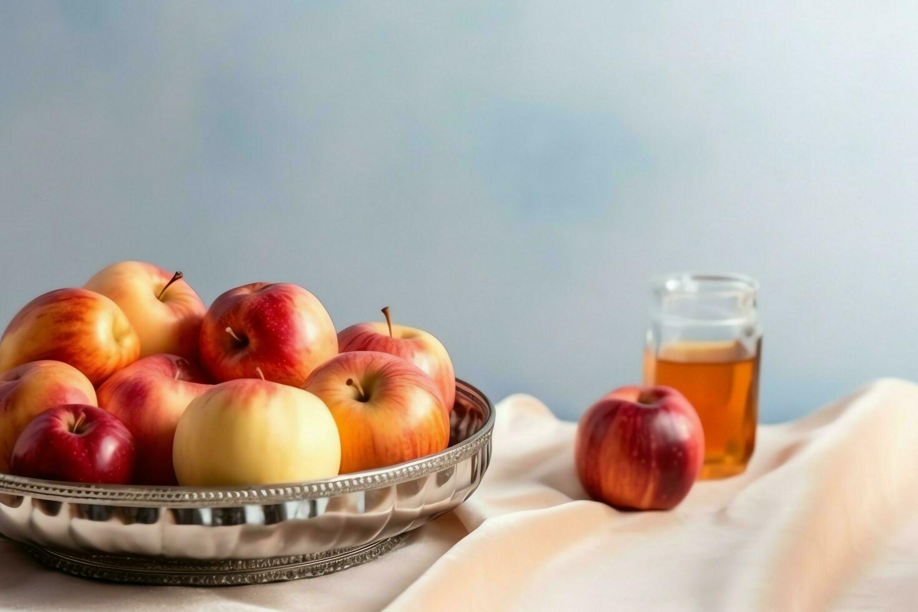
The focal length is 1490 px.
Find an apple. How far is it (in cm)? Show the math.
Pixel: (255, 437)
Edge pixels: (175, 440), (336, 433)
Size in pixels = sqrt((336 - 175)^2 + (440 - 433)^2) = 161 px
Actual size ≈ 7.6 cm
Depth = focal length * actual size / size in pixels = 1490 * 7.6 / 161 = 70.3 cm
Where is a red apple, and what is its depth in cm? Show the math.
Pixel: (380, 409)
Edge pixels: (318, 369), (444, 448)
Size in pixels = sqrt((444 - 318)^2 + (448 - 369)^2) = 149 px
Actual size ≈ 7.5 cm
Depth = focal length * actual size / size in pixels = 1490 * 7.5 / 149 = 75.0 cm
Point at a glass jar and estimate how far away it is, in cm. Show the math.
Pixel: (710, 359)
Edge pixels: (691, 273), (734, 474)
Size in pixels = sqrt((734 - 691)^2 + (474 - 273)^2) = 206 px
Actual size ≈ 13.2 cm
Depth = focal length * actual size / size in pixels = 1490 * 13.2 / 206 = 95.5 cm
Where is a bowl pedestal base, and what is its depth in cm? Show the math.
Pixel: (209, 567)
Edge pixels: (25, 547), (402, 542)
Size in pixels = sqrt((402 - 25)^2 + (547 - 542)^2) = 377 px
Actual size ≈ 18.2 cm
Depth = focal length * actual size / size in pixels = 1490 * 18.2 / 377 = 71.9 cm
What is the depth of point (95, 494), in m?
0.683
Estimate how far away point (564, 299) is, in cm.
129.7
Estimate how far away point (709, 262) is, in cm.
126.8
